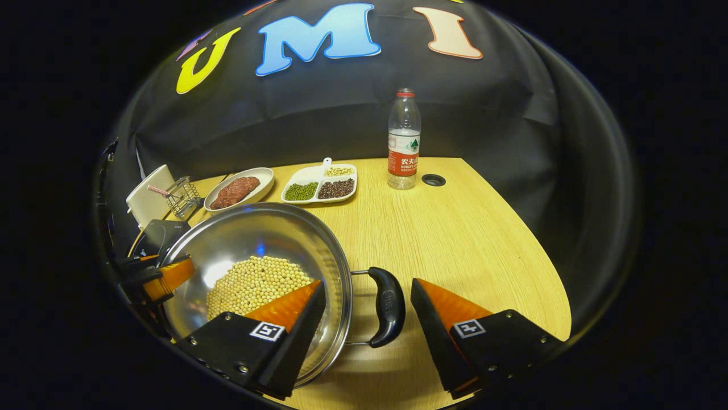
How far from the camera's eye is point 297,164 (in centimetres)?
51.0

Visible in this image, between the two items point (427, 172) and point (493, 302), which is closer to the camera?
point (493, 302)

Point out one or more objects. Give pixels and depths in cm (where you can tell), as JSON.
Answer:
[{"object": "pot", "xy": [256, 233], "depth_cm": 22.5}, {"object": "water bottle", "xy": [404, 139]}]

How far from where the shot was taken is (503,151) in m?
0.438

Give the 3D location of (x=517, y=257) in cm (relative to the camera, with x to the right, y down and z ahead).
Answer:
(22.5, 8.1, 19.4)

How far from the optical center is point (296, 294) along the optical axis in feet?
0.379

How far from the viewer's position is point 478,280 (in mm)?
182

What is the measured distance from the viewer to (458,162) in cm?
46.9

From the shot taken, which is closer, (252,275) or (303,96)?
(252,275)

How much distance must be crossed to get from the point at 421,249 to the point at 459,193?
0.600 feet

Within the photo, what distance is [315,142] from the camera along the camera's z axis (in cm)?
46.6

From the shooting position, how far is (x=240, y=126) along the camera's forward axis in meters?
0.407

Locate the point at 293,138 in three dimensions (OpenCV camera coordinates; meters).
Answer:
(-0.204, -0.227, 0.453)

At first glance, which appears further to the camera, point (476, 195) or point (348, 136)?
point (348, 136)

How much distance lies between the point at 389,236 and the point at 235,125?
1.876 ft

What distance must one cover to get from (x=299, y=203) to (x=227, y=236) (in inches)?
6.16

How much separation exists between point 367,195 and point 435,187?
14.6cm

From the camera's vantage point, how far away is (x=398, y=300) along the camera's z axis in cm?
11.8
